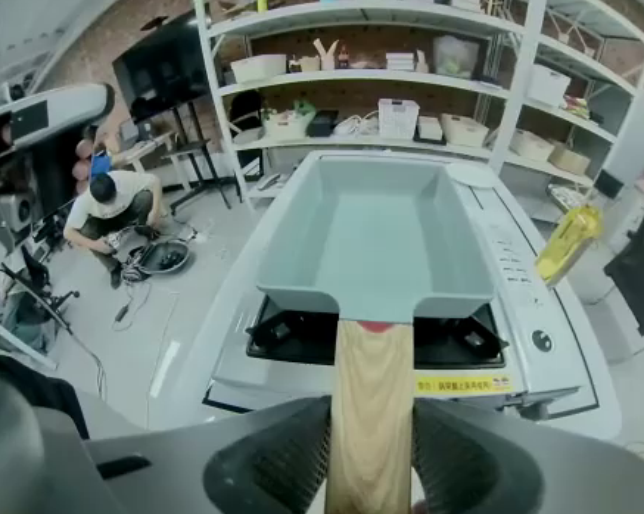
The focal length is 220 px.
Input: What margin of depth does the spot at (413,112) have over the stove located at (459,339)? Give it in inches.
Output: about 42.7 inches
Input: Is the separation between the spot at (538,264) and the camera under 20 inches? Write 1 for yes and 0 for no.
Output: 1
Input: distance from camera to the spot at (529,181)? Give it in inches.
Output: about 69.5 inches
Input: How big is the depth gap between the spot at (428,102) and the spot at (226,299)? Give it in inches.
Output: about 53.5 inches
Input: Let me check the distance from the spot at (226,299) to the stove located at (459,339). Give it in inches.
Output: about 12.3 inches
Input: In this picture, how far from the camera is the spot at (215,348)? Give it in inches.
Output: about 10.7 inches
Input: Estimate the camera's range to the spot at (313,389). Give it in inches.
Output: about 5.9 inches
